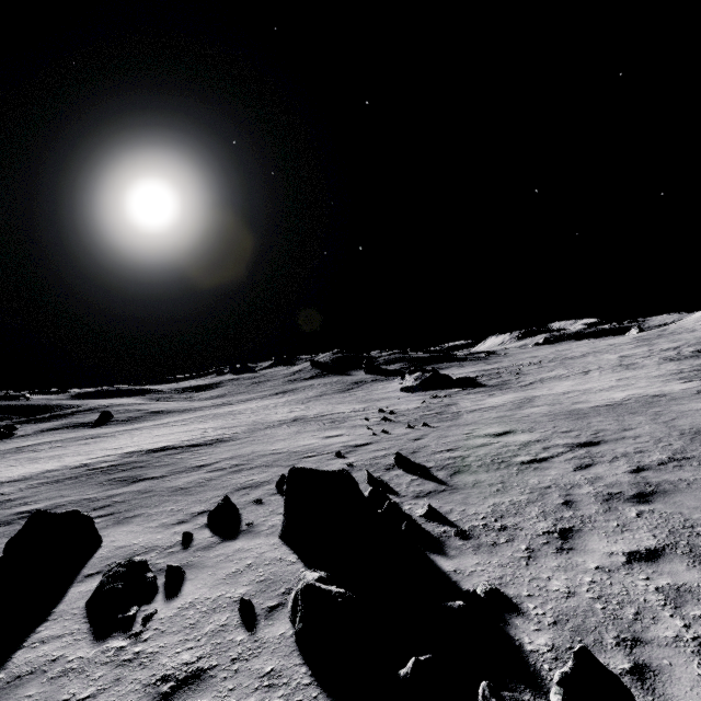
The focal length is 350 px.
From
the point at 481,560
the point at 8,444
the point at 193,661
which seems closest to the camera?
the point at 193,661

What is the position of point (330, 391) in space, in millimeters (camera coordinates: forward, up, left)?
(53062, -6218, 3068)

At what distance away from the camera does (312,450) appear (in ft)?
48.9

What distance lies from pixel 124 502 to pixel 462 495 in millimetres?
10237

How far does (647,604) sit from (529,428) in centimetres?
1010

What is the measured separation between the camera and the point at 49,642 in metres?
4.69

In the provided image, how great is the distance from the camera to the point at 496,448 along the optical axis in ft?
37.9

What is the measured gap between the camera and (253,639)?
4309mm

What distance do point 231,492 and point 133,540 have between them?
9.99 ft

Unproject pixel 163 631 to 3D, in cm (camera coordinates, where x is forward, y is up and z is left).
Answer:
(464, -372, 247)

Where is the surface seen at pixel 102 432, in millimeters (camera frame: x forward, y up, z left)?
(35375, -8236, 25039)

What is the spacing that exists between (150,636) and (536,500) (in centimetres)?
710

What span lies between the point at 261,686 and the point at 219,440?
60.5 ft

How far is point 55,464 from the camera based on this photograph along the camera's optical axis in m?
19.7

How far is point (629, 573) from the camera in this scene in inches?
184

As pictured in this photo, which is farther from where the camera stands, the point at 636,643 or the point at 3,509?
the point at 3,509

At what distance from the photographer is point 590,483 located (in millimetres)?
7797

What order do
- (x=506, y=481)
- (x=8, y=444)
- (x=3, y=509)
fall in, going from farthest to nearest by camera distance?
1. (x=8, y=444)
2. (x=3, y=509)
3. (x=506, y=481)

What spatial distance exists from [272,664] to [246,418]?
2780cm

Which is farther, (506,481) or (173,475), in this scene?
(173,475)

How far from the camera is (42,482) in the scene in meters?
15.6

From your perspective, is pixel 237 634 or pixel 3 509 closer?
pixel 237 634

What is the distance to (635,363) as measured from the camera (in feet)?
99.8
